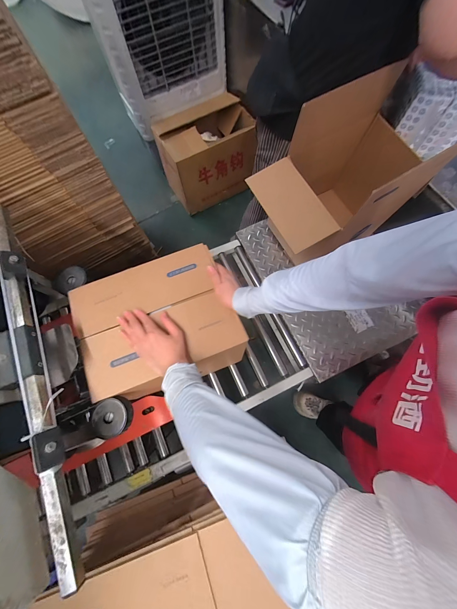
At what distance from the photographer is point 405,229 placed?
313 millimetres

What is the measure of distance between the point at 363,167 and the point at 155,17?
1.137 metres

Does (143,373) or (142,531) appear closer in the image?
(143,373)

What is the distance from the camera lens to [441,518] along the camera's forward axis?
0.164 metres

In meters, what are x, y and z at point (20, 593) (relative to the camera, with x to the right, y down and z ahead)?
(-0.275, 0.383, 0.318)

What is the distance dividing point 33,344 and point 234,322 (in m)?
0.378

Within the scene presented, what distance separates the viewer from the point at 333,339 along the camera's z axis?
33.75 inches

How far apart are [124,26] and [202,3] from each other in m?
0.376

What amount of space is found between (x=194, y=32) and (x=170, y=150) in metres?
0.527

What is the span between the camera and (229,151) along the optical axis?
1445mm

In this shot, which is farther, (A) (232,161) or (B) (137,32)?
(A) (232,161)

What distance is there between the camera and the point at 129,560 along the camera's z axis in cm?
47.2

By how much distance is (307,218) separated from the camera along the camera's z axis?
0.694 m

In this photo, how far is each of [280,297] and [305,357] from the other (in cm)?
47.1

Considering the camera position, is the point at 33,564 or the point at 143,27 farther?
the point at 143,27

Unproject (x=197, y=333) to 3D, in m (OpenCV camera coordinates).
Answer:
(-0.067, 0.063, 0.514)

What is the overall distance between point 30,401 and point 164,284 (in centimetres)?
31.8

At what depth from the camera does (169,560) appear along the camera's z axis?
46.8cm

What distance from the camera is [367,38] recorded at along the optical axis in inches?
22.96

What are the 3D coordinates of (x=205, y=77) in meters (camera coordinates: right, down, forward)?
(-0.129, -1.271, 1.343)

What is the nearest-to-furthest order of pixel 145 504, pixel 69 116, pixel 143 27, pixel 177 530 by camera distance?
pixel 177 530
pixel 69 116
pixel 145 504
pixel 143 27

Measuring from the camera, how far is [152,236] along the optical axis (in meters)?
1.617

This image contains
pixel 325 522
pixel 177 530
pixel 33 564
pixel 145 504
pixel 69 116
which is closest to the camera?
pixel 325 522
